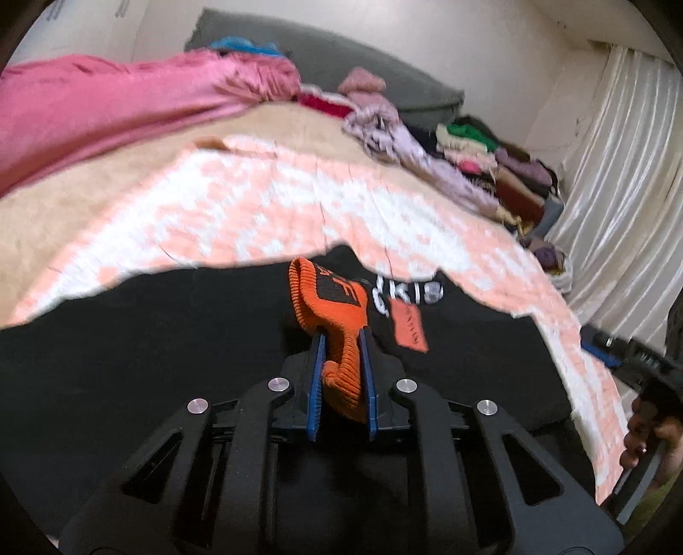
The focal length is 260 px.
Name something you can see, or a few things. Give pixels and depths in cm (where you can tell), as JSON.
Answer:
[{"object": "pink duvet", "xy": [106, 106]}, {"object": "orange label", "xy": [409, 328], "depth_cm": 20.3}]

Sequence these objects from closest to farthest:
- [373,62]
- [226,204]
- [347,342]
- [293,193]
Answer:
[347,342] → [226,204] → [293,193] → [373,62]

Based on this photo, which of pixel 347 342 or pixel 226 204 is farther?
pixel 226 204

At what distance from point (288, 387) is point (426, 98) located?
215.3cm

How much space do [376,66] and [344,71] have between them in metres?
0.240

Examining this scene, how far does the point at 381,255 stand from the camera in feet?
1.006

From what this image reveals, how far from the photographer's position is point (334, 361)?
4.40 inches

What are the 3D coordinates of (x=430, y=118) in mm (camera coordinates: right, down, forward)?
(685, -1185, 1691)

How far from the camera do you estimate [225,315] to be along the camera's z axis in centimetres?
14.8

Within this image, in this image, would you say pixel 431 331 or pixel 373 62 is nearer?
pixel 431 331

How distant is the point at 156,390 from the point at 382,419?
11.0cm

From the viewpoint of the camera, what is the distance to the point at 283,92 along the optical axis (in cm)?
114.9

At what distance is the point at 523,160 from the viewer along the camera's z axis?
150.1 cm

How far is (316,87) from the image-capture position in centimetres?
140.7

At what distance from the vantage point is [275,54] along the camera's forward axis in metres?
1.240

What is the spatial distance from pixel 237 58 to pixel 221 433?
4.691ft

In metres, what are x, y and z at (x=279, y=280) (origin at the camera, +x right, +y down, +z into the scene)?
(-0.045, 0.006, 0.186)

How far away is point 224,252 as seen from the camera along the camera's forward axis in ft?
0.685
